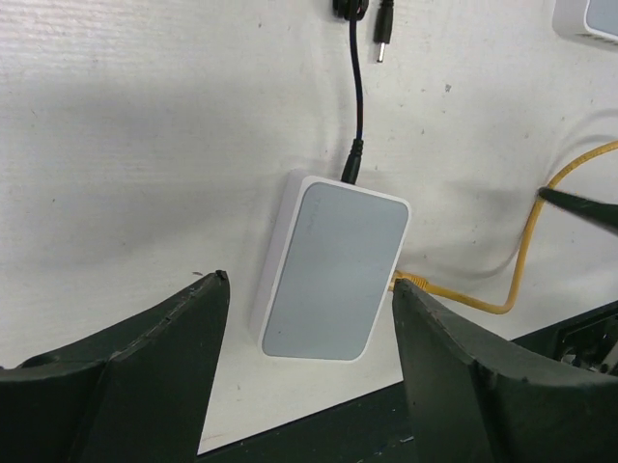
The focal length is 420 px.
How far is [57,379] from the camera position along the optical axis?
5.9 cm

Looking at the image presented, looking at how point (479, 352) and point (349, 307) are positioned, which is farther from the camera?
point (349, 307)

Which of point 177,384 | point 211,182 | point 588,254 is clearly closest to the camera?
point 177,384

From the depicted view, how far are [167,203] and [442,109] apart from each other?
0.574ft

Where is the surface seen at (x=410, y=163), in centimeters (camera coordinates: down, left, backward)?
(-4.3, -6.5, -26.2)

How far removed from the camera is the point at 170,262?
0.210m

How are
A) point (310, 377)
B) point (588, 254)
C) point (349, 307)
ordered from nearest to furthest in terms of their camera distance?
point (349, 307), point (310, 377), point (588, 254)

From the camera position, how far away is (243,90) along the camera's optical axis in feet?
0.656

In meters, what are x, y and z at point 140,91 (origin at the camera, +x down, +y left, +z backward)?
(-0.060, 0.071, -0.180)

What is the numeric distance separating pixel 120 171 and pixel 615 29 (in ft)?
1.098

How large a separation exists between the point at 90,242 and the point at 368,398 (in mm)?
227

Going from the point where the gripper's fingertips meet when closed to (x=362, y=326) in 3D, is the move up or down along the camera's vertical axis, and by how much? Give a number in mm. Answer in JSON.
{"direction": "down", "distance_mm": 37}

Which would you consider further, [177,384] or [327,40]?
[327,40]

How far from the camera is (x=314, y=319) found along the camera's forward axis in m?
0.230

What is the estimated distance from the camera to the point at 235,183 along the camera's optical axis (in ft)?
0.696

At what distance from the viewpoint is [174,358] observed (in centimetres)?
10.1

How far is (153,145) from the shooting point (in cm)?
18.9

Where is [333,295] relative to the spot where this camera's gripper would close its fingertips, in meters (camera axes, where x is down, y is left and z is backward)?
(0.017, -0.014, -0.081)

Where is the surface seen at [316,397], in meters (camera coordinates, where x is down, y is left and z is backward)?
(0.116, -0.005, -0.289)

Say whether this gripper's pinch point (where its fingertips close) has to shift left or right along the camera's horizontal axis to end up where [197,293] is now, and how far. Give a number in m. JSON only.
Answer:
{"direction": "left", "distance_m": 0.032}

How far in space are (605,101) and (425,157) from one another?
20.2 cm

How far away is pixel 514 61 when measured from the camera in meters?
0.277

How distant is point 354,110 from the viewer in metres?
0.231

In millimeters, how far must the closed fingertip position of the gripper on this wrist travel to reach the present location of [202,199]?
85

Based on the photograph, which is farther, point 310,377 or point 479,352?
point 310,377

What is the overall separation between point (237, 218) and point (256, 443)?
15.7cm

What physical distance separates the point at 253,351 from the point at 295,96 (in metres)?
0.148
